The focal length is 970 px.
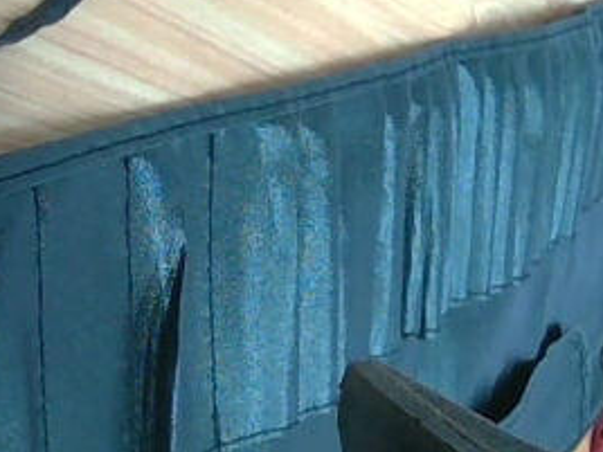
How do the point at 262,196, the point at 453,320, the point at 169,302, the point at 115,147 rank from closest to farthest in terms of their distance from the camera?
the point at 115,147 < the point at 169,302 < the point at 262,196 < the point at 453,320

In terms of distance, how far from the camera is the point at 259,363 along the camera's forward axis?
0.838ft

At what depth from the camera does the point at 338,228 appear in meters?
0.277

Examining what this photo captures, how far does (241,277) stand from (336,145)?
49 millimetres

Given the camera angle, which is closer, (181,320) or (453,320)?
(181,320)

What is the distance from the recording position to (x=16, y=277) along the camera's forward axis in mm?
176

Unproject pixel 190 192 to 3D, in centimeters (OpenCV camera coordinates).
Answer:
(-2.5, -0.8, 21.8)

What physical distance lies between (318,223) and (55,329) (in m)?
0.099

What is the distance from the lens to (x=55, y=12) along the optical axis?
0.173 meters

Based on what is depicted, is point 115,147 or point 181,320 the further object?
point 181,320

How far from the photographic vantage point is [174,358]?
22.3cm

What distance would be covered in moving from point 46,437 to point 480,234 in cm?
21.2

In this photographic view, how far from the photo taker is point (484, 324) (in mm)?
390

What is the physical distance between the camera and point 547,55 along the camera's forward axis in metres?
0.388

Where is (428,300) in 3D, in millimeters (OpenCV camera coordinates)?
(40, 25, 338)

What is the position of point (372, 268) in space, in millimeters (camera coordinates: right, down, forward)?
(19, 13, 299)

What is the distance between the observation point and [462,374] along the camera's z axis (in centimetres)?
37.9

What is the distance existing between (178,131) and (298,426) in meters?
0.106

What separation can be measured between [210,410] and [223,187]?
2.19 inches

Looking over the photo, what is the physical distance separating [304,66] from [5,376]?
0.120m

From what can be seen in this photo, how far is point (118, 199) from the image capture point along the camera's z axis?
19.7 centimetres

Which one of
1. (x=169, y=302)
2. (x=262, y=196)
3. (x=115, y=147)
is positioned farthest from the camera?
(x=262, y=196)

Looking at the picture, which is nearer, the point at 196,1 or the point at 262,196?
the point at 196,1
